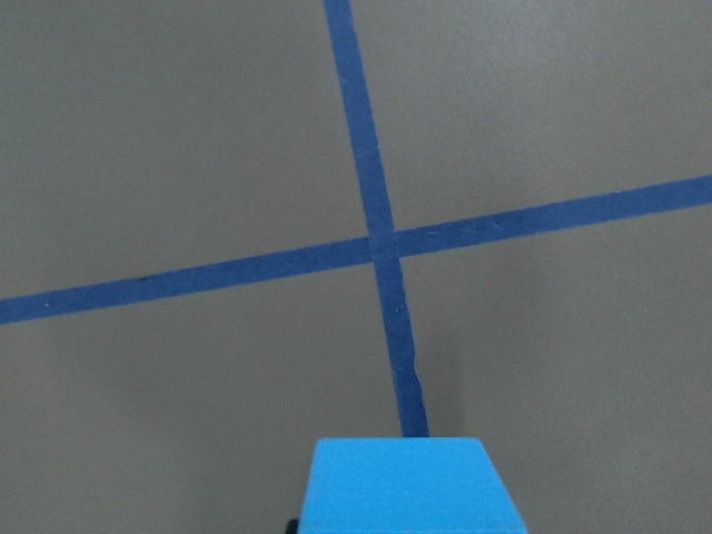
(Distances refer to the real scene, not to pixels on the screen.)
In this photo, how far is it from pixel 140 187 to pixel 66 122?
4.1 centimetres

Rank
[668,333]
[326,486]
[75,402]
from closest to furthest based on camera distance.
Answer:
[326,486] → [668,333] → [75,402]

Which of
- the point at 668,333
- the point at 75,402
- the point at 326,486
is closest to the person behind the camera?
the point at 326,486

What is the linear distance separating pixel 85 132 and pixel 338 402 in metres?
0.15

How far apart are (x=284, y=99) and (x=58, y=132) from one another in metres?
0.09

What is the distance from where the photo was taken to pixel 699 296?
0.18m

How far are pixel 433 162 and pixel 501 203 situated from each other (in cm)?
2.9

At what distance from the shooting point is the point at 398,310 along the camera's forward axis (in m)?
0.19

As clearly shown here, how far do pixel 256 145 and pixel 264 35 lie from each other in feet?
0.14

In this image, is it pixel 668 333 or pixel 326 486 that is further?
pixel 668 333

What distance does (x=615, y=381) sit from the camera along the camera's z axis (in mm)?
184

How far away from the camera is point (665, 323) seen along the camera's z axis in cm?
18.2

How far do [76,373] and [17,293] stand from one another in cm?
4.1

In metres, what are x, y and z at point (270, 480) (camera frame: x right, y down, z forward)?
(-0.032, 0.082, 0.194)

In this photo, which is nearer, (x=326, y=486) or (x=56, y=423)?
(x=326, y=486)

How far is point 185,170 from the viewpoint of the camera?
0.657ft

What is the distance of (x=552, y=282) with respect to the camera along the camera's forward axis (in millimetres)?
186

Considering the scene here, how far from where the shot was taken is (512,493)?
0.610ft

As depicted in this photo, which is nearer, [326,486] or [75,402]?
[326,486]

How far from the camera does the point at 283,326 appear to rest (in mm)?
195

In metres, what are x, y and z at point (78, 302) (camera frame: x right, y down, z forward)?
(-0.110, 0.015, 0.203)

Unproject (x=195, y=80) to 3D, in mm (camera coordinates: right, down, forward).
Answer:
(-63, -72, 201)

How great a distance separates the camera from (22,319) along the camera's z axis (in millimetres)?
205
